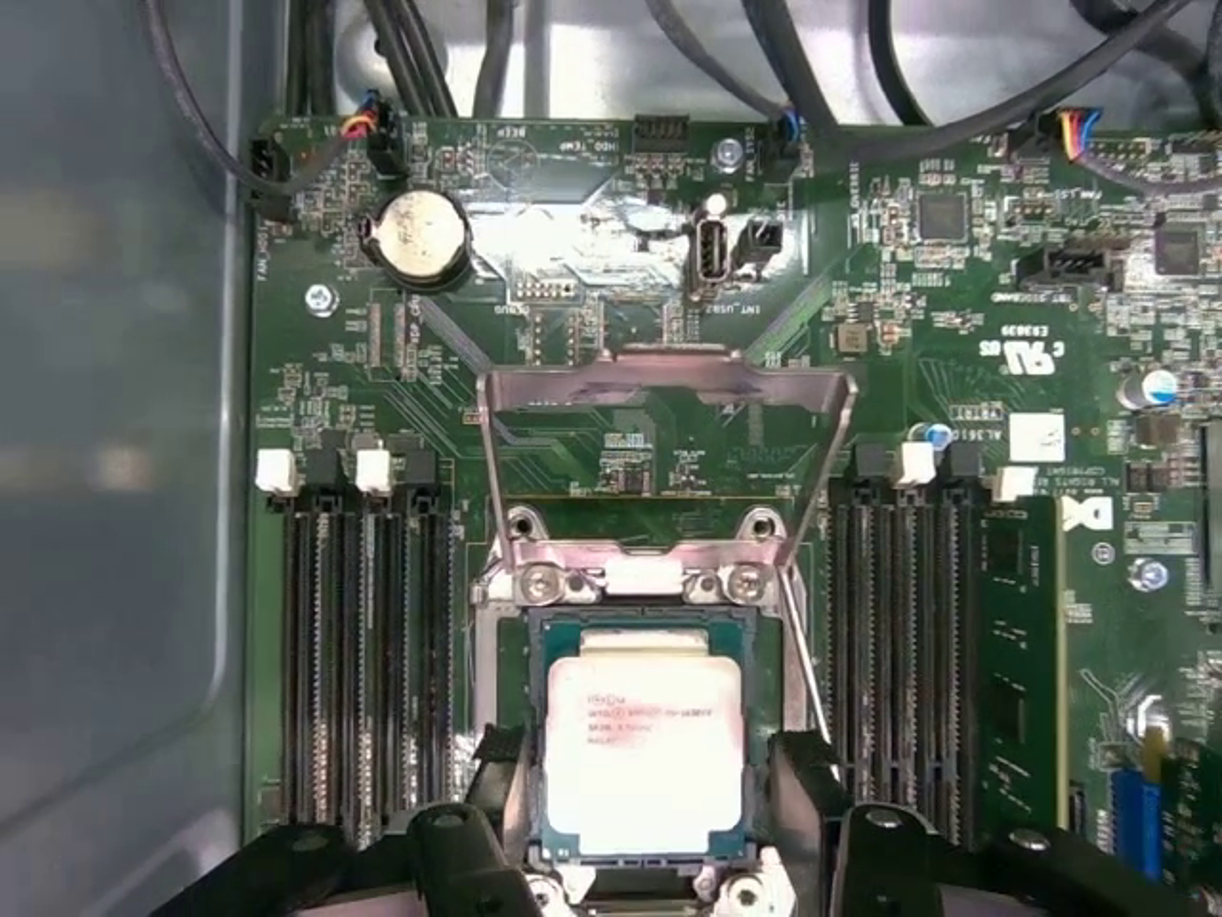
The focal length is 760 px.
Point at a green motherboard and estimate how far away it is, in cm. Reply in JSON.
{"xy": [955, 306], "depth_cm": 18.2}
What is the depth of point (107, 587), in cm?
12.9
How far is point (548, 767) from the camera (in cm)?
16.7
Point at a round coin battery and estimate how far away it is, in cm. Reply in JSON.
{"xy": [417, 241], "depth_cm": 17.2}
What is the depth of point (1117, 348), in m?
0.183
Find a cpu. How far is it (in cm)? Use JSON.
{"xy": [642, 755], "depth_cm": 16.8}
